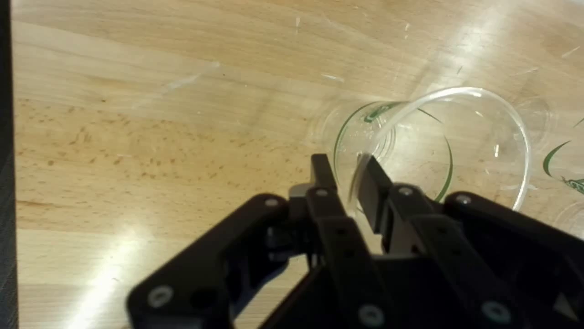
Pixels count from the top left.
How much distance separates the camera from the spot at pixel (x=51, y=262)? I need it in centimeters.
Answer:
22.9
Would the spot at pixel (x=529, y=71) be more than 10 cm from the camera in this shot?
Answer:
Yes.
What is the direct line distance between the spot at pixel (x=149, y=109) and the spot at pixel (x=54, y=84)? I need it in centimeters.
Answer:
5.3
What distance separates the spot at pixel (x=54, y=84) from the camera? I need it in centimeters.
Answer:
19.7
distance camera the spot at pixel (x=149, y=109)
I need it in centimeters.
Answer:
21.4
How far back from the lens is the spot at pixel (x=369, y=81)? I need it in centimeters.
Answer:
24.3
